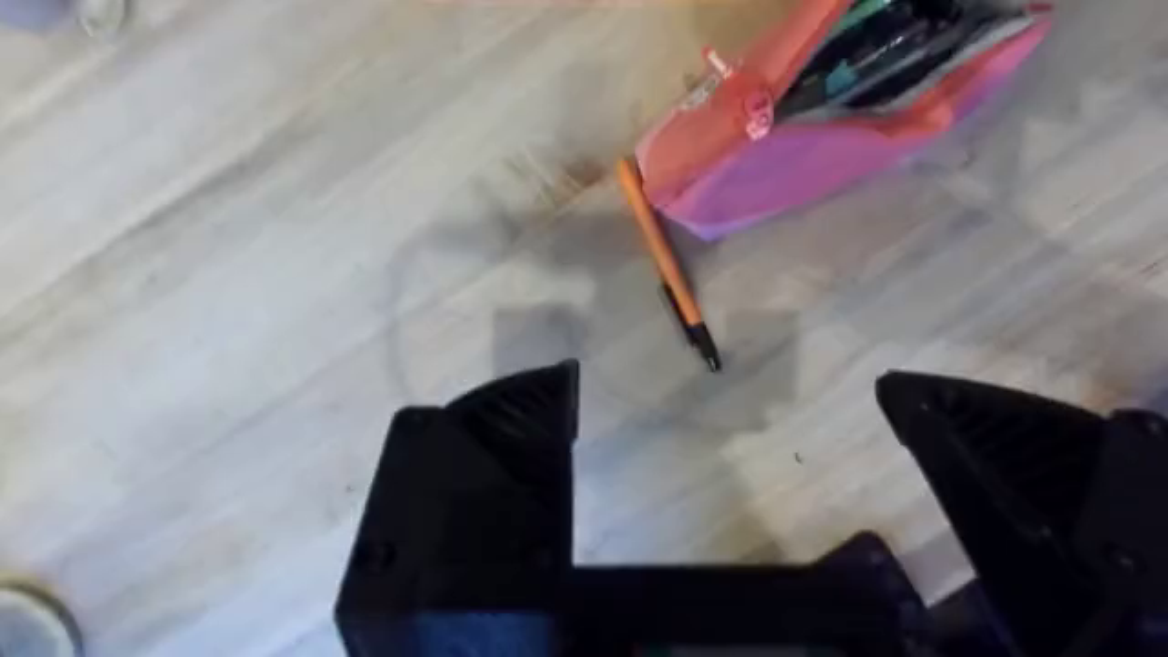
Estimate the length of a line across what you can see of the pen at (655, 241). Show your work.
Physical size ~ 14.3 cm
Endpoints: (620, 162), (713, 371)
Size in the image = sqrt((713 - 620)**2 + (371 - 162)**2) = 229 px
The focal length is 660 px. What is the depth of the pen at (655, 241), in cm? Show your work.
Depth = focal length * physical size / size in the image = 660 * 14.3 / 229 = 41.2 cm
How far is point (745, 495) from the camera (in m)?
0.435
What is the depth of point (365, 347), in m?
0.420
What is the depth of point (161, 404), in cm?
41.9
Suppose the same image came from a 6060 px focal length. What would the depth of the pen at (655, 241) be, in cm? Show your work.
Depth = focal length * physical size / size in the image = 6060 * 14.3 / 229 = 378.4 cm
